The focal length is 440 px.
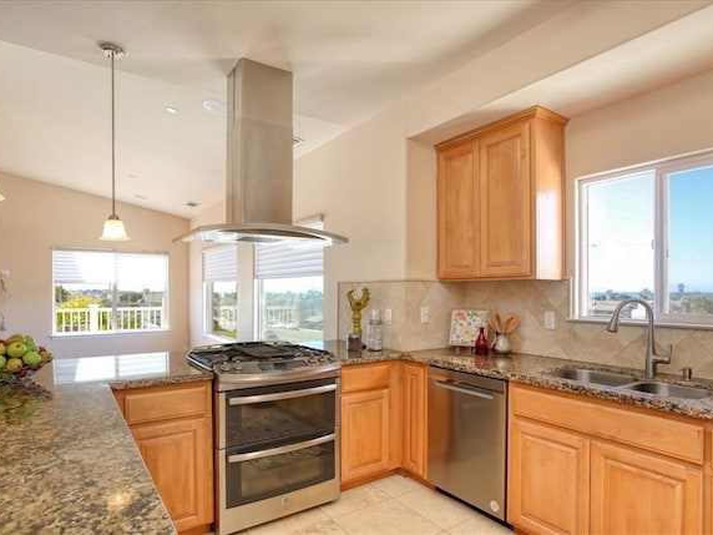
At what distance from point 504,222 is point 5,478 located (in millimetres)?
2568

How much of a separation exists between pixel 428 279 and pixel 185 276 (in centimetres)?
579

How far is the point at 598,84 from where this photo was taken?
2293 mm

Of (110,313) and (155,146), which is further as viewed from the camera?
(110,313)

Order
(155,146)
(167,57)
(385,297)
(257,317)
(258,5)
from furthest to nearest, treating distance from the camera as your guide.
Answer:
(257,317) > (155,146) > (385,297) > (167,57) > (258,5)

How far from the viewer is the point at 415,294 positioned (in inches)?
124

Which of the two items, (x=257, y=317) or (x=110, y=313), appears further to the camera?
(x=110, y=313)

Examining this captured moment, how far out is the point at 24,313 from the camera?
6481 mm

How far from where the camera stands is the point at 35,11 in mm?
2131

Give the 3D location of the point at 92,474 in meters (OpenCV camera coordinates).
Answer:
(-0.60, 0.47, 1.02)

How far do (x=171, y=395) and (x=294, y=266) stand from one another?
8.27ft

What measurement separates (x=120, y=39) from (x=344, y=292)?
231 cm

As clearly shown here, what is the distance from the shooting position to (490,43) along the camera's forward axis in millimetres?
2422

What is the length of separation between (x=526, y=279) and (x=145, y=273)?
6.63 metres

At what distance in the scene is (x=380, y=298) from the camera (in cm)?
335

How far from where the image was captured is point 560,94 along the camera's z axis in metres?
2.41

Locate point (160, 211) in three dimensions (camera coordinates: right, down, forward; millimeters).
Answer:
(-3330, -949, 7550)

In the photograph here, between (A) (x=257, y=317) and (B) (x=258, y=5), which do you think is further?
(A) (x=257, y=317)

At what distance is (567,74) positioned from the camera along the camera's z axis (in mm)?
2190

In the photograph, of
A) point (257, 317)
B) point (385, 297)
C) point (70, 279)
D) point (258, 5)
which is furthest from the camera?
point (70, 279)

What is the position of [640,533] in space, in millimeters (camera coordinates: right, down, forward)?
(1169, 1095, 1812)

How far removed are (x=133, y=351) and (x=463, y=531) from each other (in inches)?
258

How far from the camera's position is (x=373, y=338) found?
3174 mm
